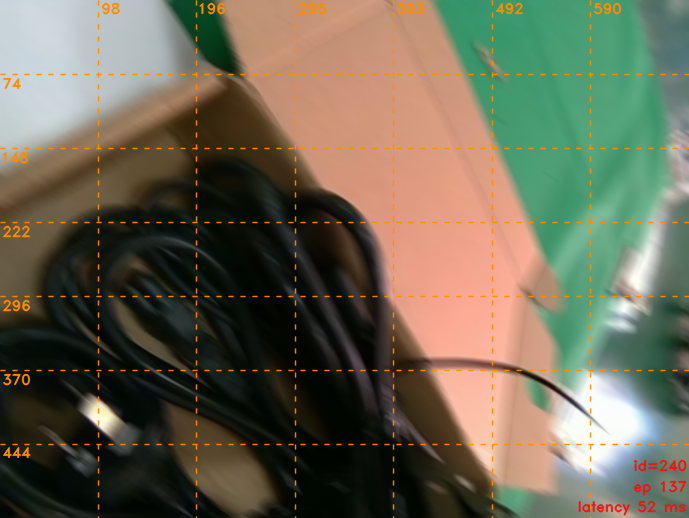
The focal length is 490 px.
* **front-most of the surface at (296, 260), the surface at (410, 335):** surface at (296, 260)
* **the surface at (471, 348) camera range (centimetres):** 27.0
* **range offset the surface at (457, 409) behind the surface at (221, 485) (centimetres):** 3.1
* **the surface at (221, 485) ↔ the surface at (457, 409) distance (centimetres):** 11.6
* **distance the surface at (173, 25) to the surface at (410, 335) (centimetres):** 17.0
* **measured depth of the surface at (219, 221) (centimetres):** 18.9
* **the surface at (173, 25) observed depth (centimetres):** 21.1
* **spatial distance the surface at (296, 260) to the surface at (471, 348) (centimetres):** 14.2
